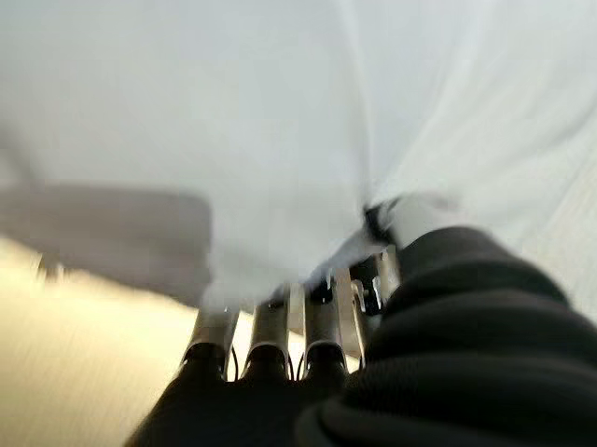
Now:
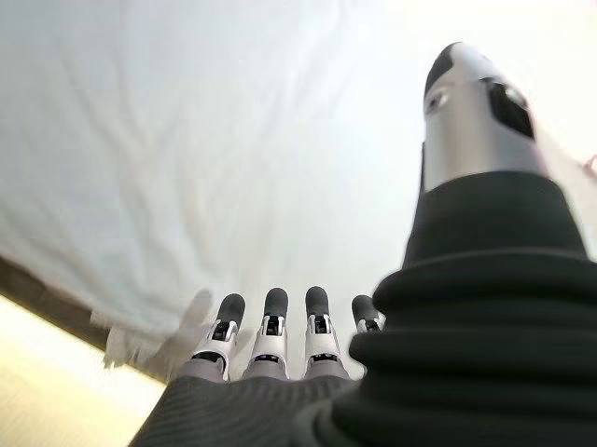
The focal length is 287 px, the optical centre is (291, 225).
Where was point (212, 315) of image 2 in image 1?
[211, 196]
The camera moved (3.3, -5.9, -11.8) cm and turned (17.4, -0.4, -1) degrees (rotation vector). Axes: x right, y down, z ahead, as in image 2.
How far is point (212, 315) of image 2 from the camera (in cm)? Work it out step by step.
Same point in image 1: (211, 196)
Lens distortion: small
Without the rotation = (211, 196) rotated by (-17.4, 0.4, 1) degrees = (212, 283)
Disparity in y = 283 − 315 = -32 px
Pixels from centre = 283 − 225 = 58 px
Depth = (focal length × move down − pixels from centre × move ahead) ÷ disparity = (287 × (-5.9) − 58 × (-11.8)) ÷ (-32) = (-1693.3 − (-684.4)) ÷ (-32) = -1008.9 ÷ (-32) = 31.5 cm
